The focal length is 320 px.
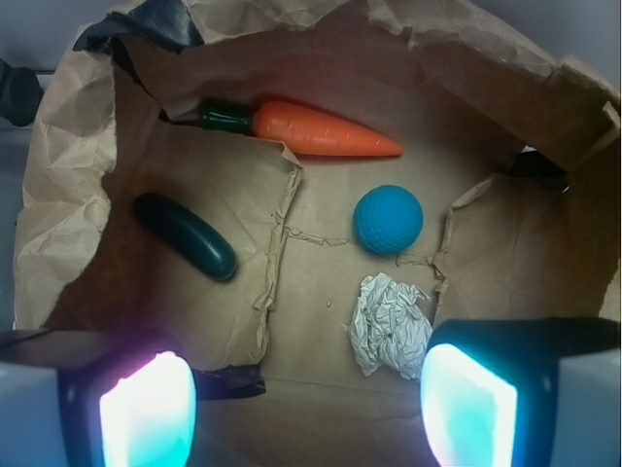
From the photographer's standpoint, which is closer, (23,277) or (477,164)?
(23,277)

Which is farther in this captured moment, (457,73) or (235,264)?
(235,264)

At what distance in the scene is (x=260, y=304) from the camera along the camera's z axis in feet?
0.628

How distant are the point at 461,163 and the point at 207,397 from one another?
0.718 ft

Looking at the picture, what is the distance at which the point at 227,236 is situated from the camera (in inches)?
7.98

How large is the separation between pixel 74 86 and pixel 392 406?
0.724 ft

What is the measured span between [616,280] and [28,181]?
0.219 meters

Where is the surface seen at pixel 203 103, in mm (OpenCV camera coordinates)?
(-55, -80, 189)

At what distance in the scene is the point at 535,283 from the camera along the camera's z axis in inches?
7.57

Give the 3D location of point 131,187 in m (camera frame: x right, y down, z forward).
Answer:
(-0.101, -0.031, 0.193)

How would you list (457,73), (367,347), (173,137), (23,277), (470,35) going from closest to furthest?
(23,277) < (470,35) < (457,73) < (367,347) < (173,137)

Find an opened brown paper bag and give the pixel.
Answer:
[67, 195]

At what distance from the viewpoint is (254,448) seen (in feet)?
0.625

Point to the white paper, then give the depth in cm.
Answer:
(392, 324), 16.8 cm

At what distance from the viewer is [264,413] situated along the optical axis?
0.193 m

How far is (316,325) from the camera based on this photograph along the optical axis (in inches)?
7.90

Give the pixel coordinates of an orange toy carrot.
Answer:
(325, 129)

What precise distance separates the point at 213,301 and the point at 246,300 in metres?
0.021

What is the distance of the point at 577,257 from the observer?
0.158 metres

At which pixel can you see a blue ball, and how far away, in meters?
[388,220], 0.174 meters

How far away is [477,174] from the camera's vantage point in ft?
0.681
